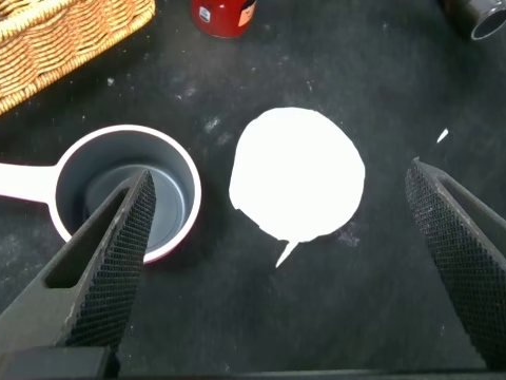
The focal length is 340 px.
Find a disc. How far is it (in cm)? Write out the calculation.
Pixel: (297, 173)
Edge pixels: (253, 120), (333, 230)
Apparent size = sqrt((333 - 253)^2 + (230 - 120)^2) = 136 px
Actual size ≈ 10.3 cm
Distance from the camera = focal length * actual size / apparent size = 340 * 10.3 / 136 = 25.8 cm
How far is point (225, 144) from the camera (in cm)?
28.7
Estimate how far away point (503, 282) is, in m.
0.075
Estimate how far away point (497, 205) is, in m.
0.336
